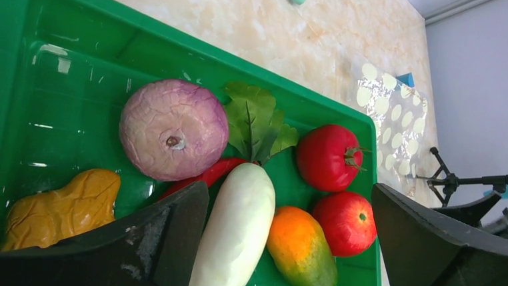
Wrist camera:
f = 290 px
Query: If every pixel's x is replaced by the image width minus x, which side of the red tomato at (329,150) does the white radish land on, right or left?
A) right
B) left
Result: A)
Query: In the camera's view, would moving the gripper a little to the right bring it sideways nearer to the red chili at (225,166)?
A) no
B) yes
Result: A)
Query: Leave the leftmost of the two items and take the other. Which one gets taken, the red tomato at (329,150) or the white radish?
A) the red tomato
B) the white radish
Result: A)
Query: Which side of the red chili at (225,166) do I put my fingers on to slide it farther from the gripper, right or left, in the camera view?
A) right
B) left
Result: A)
